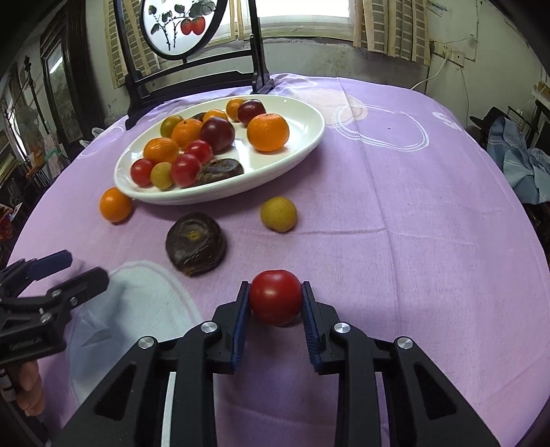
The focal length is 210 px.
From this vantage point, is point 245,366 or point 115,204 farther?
point 115,204

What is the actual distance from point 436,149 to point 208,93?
49.2 centimetres

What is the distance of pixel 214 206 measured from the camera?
179 mm

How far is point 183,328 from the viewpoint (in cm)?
11.6

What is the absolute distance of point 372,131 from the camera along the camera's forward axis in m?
0.236

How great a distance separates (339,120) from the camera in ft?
0.850

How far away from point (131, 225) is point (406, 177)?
0.922 feet

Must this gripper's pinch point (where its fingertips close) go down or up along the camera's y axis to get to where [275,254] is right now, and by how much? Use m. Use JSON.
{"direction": "up", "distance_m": 0.022}

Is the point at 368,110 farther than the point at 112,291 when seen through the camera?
Yes

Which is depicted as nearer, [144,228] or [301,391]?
[301,391]

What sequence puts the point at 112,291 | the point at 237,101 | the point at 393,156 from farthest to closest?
the point at 237,101 > the point at 393,156 > the point at 112,291

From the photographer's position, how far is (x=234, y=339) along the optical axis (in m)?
0.074

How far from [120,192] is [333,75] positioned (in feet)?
3.344

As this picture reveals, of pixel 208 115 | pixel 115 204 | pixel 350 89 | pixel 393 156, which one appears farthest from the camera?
pixel 350 89

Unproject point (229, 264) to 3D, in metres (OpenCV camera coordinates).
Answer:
(-0.032, 0.021, 0.144)

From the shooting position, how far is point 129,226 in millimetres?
174

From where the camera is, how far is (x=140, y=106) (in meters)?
0.402

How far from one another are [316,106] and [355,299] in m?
0.300

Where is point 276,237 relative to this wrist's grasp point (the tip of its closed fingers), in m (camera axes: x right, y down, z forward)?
(-0.001, -0.034, 0.027)

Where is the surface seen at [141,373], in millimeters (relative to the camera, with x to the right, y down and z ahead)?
(-44, 46, 47)

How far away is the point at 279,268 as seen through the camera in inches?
5.50

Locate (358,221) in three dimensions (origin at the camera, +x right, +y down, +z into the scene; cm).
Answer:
(6.5, -1.0, 15.7)

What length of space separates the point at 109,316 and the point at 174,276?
7.0 cm

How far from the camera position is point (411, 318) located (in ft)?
0.348

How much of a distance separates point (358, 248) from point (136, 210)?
213mm

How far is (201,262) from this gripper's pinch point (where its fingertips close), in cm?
5.3

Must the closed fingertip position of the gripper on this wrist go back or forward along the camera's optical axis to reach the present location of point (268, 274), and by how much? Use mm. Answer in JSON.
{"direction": "back", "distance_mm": 19}
